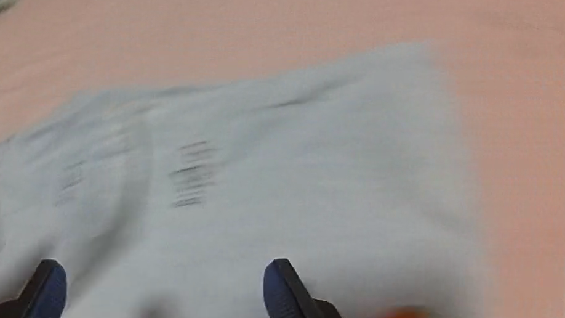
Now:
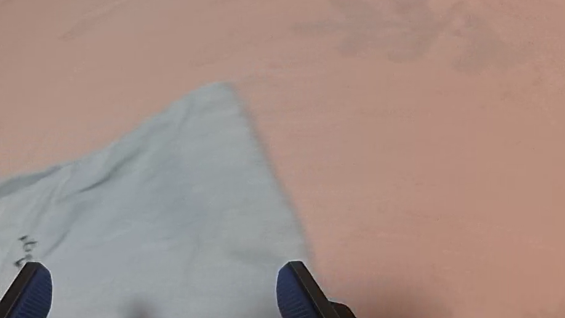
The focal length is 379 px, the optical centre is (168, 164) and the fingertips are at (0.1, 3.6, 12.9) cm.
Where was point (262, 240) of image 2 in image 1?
[453, 206]
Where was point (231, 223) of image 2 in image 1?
[426, 181]
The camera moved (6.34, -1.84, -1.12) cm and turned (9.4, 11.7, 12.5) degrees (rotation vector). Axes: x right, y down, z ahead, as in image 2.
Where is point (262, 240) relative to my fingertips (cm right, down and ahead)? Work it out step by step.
Same point in image 1: (453, 206)
Lens distortion: too large to triangulate
Depth by eye ~ 17.6 cm
Right of the camera ~ 4.5 cm
Down from the camera ~ 3.6 cm
From the fingertips = (right, down, depth) - fingertips = (4.5, 3.6, 17.6) - (0.1, 3.6, 12.9) = (4.4, 0.0, 4.7) cm
Would the fingertips close on that exact spot? no
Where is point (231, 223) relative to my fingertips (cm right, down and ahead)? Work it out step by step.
Same point in image 1: (426, 181)
Lens distortion: too large to triangulate
Depth by eye ~ 18.8 cm
Right of the camera = (x - centre x) * depth / focal length = (231 - 168) * 18.8 / 379 = 3.1 cm
Down from the camera = (y - centre y) * depth / focal length = (223 - 164) * 18.8 / 379 = 2.9 cm
From the fingertips = (right, down, depth) - fingertips = (3.1, 2.9, 18.8) - (0.1, 3.6, 12.9) = (3.0, -0.7, 5.9) cm
Would the fingertips close on that exact spot? no
